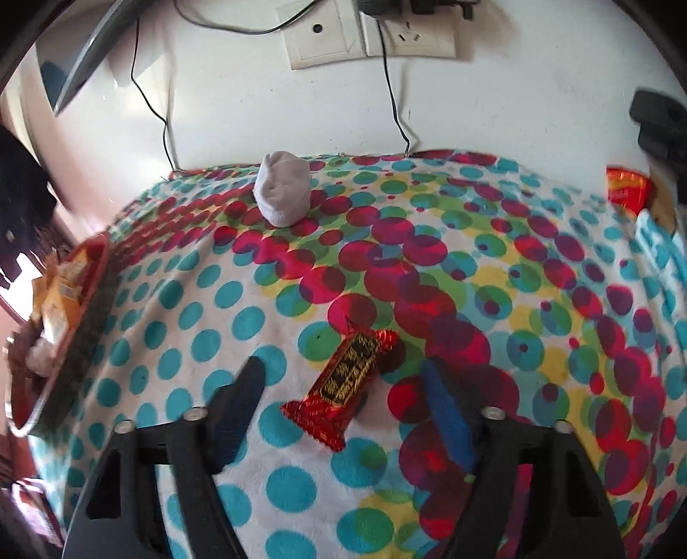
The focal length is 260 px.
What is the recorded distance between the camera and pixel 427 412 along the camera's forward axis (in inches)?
4.29

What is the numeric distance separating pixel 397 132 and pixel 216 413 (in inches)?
11.24

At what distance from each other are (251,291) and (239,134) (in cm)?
25.6

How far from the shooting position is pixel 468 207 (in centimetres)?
18.9

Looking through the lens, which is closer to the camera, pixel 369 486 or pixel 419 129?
pixel 369 486

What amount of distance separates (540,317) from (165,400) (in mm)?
236

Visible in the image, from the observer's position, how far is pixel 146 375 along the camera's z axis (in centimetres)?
14.6

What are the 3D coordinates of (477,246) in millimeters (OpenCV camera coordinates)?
(92, -31, 164)

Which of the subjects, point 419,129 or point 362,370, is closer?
point 362,370

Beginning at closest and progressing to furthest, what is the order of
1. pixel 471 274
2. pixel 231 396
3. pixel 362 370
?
pixel 231 396 → pixel 362 370 → pixel 471 274

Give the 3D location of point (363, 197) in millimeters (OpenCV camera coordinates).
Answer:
(18, -82, 218)

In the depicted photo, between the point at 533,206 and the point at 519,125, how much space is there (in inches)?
3.54

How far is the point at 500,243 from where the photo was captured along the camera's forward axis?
16.2 centimetres

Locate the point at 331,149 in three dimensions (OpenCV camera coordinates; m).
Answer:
(-0.014, -0.169, 0.284)

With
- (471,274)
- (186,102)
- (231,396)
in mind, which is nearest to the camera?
(231,396)

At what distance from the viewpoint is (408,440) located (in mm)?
103

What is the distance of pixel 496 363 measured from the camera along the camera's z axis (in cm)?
11.5

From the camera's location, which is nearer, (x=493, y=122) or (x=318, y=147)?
(x=493, y=122)

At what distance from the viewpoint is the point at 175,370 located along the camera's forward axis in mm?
146

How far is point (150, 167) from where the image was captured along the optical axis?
38.7cm

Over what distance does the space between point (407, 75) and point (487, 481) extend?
29.0 centimetres

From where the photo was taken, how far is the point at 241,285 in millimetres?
181

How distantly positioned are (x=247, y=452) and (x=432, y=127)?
0.308 meters
